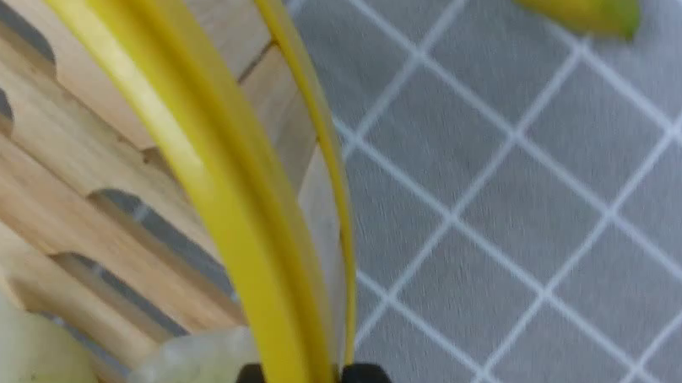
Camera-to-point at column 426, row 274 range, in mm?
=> Approximately 299 mm.
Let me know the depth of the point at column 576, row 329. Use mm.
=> The camera is 306 mm from the point at column 576, row 329.
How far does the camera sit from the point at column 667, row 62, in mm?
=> It's 304 mm away.
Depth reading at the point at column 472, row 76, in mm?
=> Approximately 296 mm.
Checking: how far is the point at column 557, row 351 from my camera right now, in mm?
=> It's 306 mm away.
